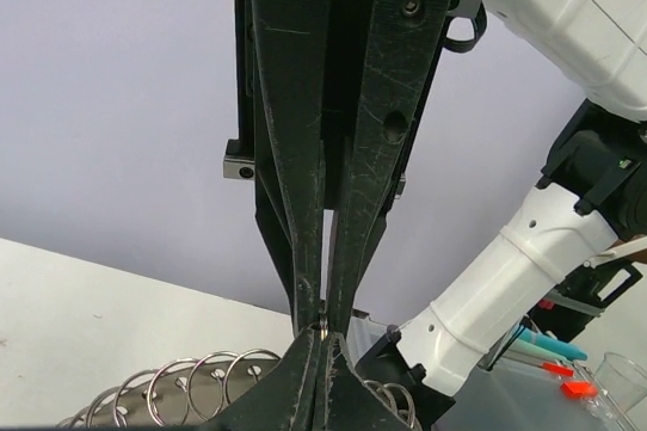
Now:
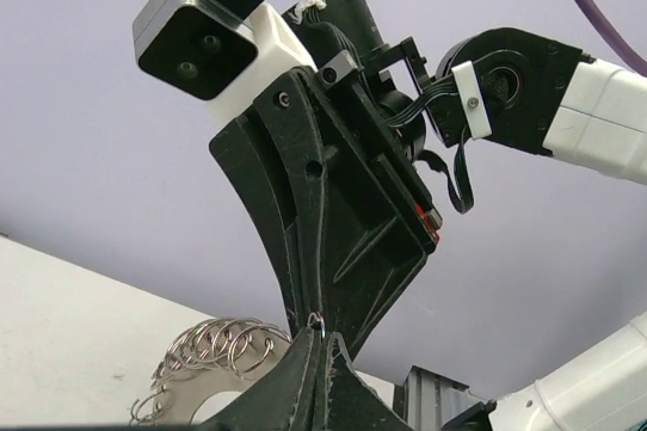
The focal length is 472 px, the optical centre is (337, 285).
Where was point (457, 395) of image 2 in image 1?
[360, 324]
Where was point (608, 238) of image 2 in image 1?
[491, 168]
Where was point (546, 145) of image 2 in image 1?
moved
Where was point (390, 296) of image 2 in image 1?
moved
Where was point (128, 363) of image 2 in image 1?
[8, 327]
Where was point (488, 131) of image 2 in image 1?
moved
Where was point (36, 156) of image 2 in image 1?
out of view
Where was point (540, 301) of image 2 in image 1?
[432, 230]
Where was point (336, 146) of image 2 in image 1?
moved
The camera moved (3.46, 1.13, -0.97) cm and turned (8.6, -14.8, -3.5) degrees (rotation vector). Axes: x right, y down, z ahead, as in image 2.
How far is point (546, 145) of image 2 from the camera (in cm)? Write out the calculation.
In image 1: it moved, so can't triangulate
Estimated depth ~ 27.8 cm
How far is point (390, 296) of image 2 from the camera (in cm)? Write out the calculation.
In image 1: it moved, so can't triangulate
Estimated depth ~ 19.9 cm
